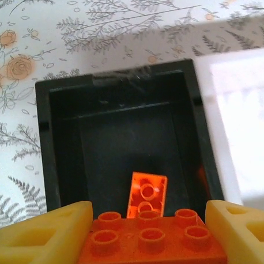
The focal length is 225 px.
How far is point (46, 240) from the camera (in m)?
0.07
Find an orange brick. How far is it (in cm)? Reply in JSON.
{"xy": [150, 241], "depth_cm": 7.1}
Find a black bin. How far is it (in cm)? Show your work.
Location: (58, 140)
Edges: (42, 163), (209, 138)
Span in pixels = sqrt((209 - 42)**2 + (163 - 138)**2) = 169 px
Actual span ~ 11.8 cm
Depth = focal length * actual span / span in pixels = 225 * 11.8 / 169 = 15.7 cm
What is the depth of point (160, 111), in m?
0.24
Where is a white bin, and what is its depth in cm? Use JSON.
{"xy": [263, 123], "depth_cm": 24.7}
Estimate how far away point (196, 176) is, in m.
0.19
